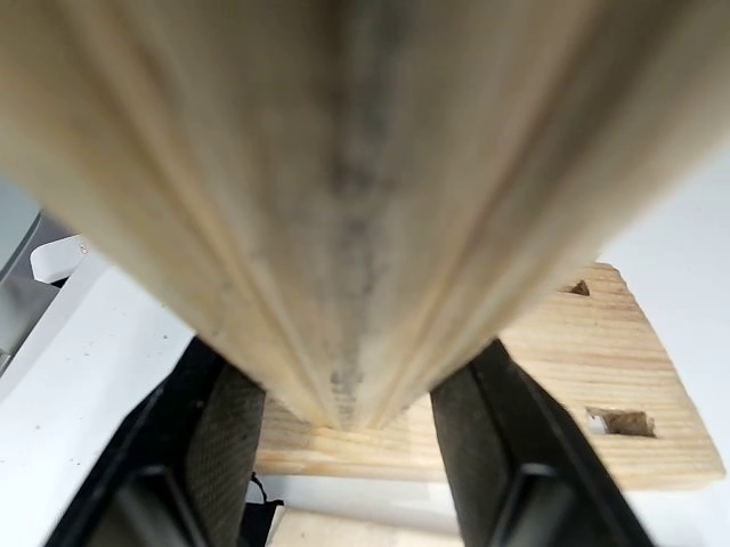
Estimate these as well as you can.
### Is the spot at pixel (210, 184) or is the spot at pixel (367, 500) the farther one from the camera?
the spot at pixel (367, 500)

### Report the point-to-point distance between the spot at pixel (30, 290) and the spot at pixel (210, 184).
210 millimetres

### In terms of distance to the camera, which is greater: the spot at pixel (479, 97) or the spot at pixel (45, 255)?
the spot at pixel (45, 255)

### How far apart are the spot at pixel (210, 95) and the spot at pixel (428, 111) in real space, point to point?
21 millimetres

### Q: distance between the spot at pixel (479, 97) and the spot at pixel (367, 500)?
144 millimetres

### What's the z-distance of the spot at pixel (428, 111) from the camera?
34 millimetres

### Please tell me the depth of the spot at pixel (210, 95) as seen from the camera.
34 millimetres

### Looking at this photo, what's the depth of the spot at pixel (30, 290)?
180 millimetres

